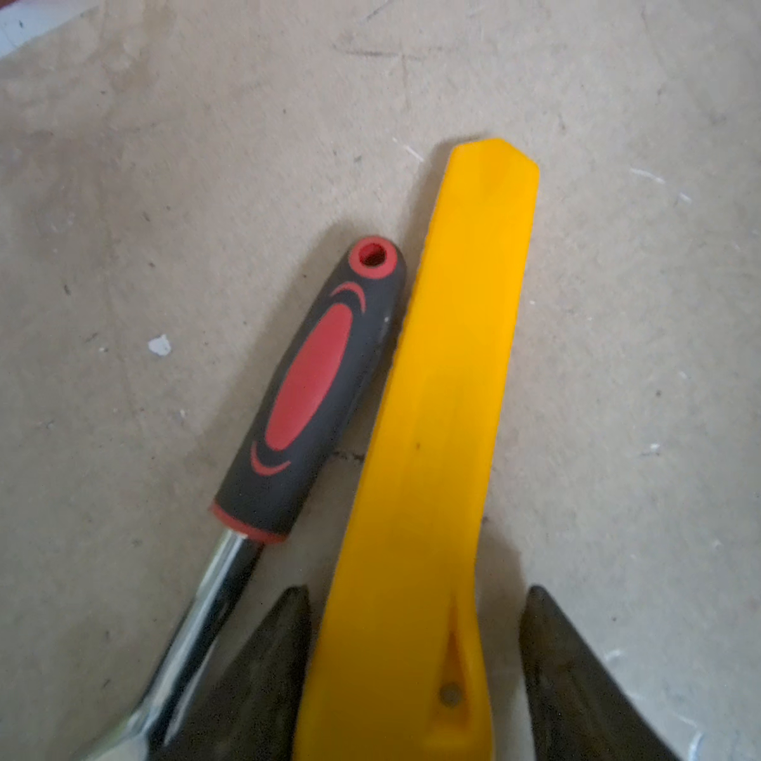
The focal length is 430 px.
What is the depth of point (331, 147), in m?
0.118
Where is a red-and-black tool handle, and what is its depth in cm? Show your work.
Pixel: (341, 339)
Endpoints: (240, 533), (391, 243)
Apparent size = sqrt((391 - 240)^2 + (533 - 243)^2) = 327 px
Actual size ≈ 6.5 cm
Depth = focal length * actual size / apparent size = 430 * 6.5 / 327 = 8.5 cm
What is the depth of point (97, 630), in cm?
9.8
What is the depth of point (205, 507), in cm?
10.2
